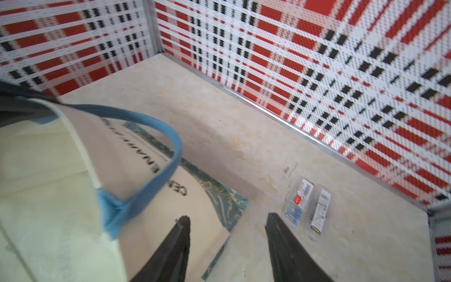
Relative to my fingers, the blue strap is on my left.
